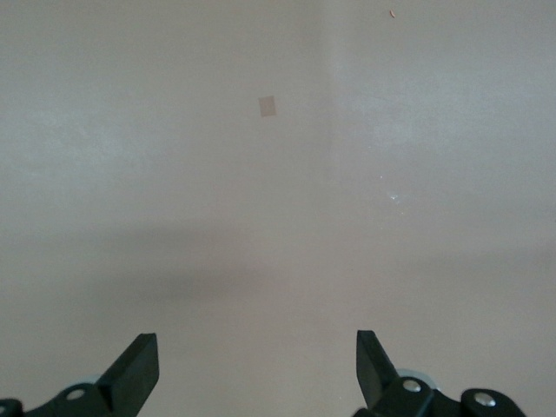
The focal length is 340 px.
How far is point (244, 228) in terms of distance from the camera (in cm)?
54.7

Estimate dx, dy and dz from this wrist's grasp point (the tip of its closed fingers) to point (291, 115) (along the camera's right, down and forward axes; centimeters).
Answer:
(2.7, -21.1, 35.6)

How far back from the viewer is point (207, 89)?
51.6 cm

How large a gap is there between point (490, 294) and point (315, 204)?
1.085 feet

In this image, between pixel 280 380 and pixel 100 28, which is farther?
pixel 280 380

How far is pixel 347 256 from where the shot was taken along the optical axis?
551mm

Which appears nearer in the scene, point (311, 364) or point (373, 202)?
point (373, 202)

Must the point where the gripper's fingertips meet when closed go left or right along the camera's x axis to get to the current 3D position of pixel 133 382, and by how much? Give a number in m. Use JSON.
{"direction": "left", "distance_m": 0.045}

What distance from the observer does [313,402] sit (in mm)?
591

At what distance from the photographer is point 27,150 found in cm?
53.3

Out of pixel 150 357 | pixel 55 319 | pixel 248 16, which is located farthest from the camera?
pixel 55 319

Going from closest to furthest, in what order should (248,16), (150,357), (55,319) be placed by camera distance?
(150,357) < (248,16) < (55,319)

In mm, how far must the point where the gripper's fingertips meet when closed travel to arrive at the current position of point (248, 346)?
449

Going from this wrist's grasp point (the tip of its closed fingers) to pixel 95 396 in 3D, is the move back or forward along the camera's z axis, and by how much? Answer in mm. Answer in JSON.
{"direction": "back", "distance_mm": 62}

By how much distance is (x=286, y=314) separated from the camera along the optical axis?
1.863ft

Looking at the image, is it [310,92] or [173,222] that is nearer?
[310,92]

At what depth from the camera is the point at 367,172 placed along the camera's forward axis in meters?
0.531

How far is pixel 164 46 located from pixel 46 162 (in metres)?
0.264

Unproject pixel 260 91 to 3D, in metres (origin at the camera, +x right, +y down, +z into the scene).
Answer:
(-0.031, -0.185, 0.515)

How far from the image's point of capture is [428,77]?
20.03 inches

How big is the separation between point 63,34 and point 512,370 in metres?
0.912

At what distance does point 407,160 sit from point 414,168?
0.74 inches

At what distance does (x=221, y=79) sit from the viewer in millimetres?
513

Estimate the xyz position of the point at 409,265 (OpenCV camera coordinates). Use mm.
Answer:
(212, 87, 552)

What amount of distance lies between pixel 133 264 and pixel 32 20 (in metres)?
0.401

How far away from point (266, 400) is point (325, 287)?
0.233 m

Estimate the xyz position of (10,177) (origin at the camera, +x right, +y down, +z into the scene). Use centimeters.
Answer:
(-43.7, -5.6, 54.0)
